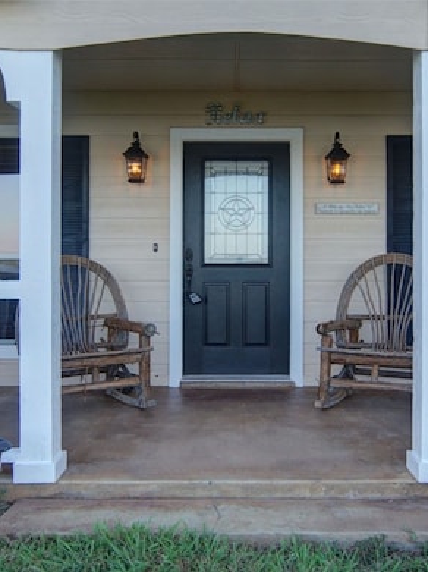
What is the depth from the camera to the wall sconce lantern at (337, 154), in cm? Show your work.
Edges: (339, 132), (330, 184)
Physical size across the view ≈ 37.2 cm
Size in pixels = √((339 - 330)² + (184 - 132)²) = 53 px
Focal length ≈ 580 px
Distance = focal length × physical size / size in pixels = 580 × 37.2 / 53 = 407.1 cm
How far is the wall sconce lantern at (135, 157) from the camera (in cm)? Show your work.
Edges: (133, 132), (143, 183)
Physical size across the view ≈ 37.3 cm
Size in pixels = √((143 - 133)² + (183 - 132)²) = 52 px
Distance = focal length × physical size / size in pixels = 580 × 37.3 / 52 = 416.0 cm
